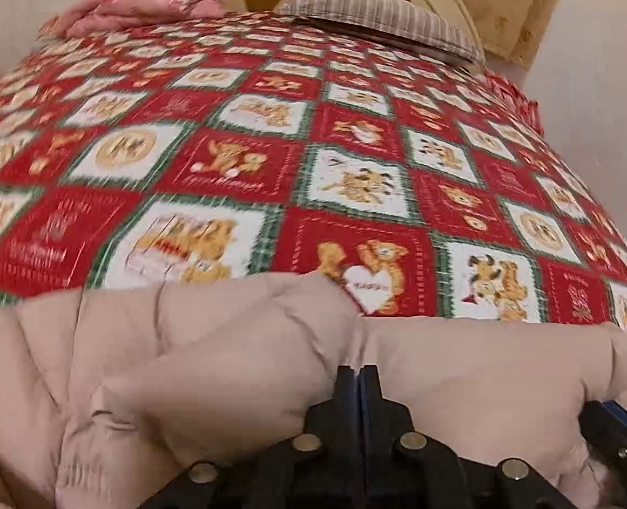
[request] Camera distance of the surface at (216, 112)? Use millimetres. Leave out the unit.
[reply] 283
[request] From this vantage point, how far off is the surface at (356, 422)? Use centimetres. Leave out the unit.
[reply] 8.2
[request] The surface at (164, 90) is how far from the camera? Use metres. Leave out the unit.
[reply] 0.316
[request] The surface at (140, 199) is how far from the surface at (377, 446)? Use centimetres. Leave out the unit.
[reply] 19.0
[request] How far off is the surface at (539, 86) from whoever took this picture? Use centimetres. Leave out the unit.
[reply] 102.4
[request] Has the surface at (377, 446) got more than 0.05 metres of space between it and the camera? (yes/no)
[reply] Yes
